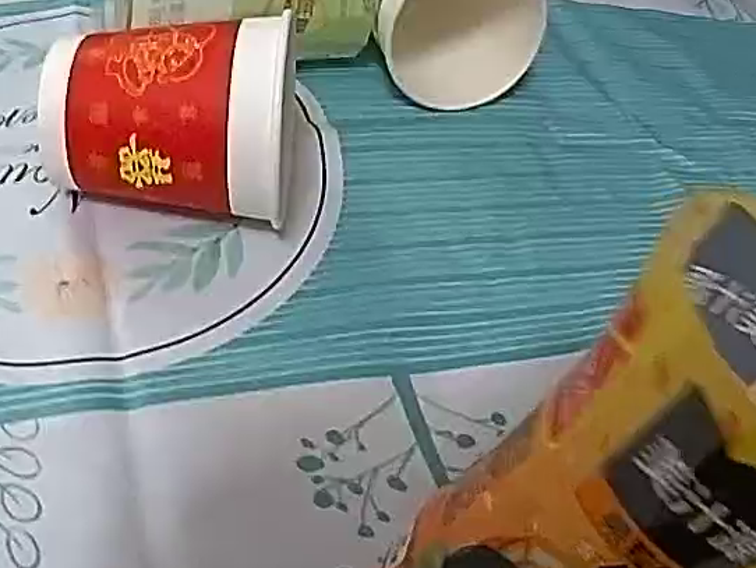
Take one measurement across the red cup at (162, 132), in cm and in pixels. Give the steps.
Physical size ≈ 5.7 cm
Edges: (158, 205), (168, 25)
Size in pixels = sqrt((168 - 158)^2 + (205 - 25)^2) = 180 px
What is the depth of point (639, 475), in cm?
12.2
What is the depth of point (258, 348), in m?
0.260
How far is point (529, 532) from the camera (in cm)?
14.5
